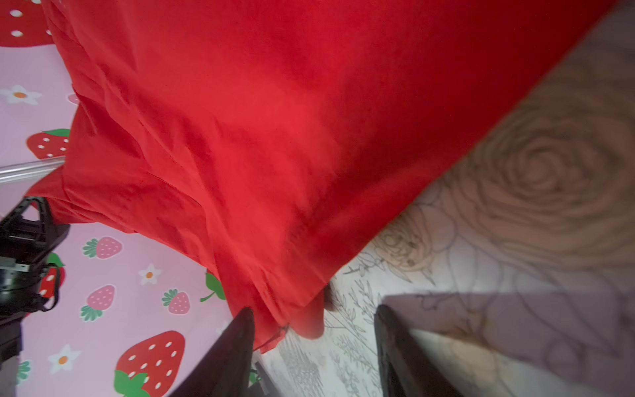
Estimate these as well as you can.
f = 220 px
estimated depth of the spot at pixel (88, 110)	30.8 cm.
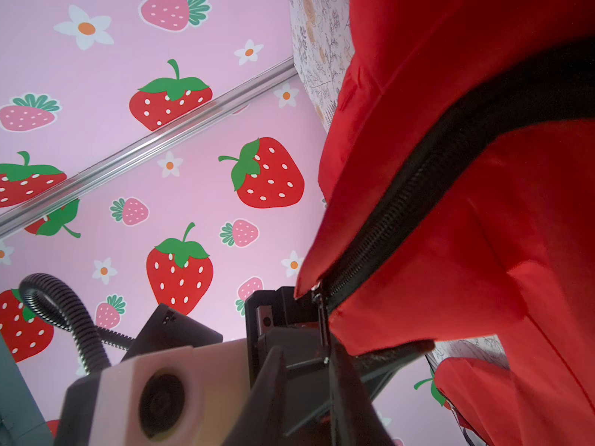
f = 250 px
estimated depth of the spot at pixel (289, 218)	65.7 cm.
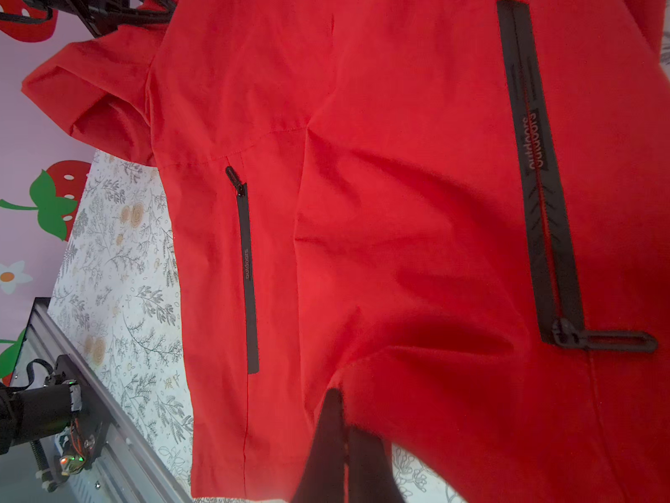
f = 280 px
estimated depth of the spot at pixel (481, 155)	14.4 cm.
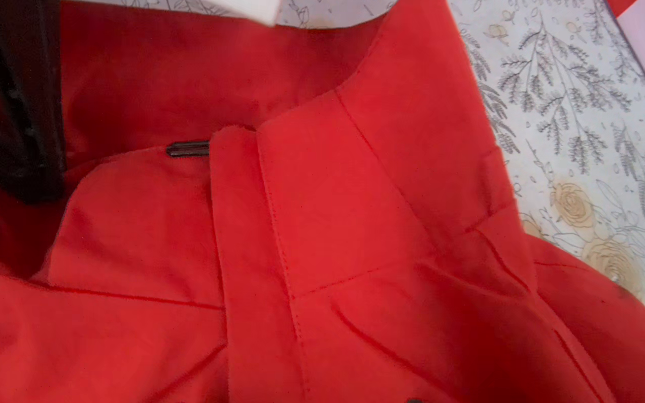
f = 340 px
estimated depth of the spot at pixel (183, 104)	15.8 cm.
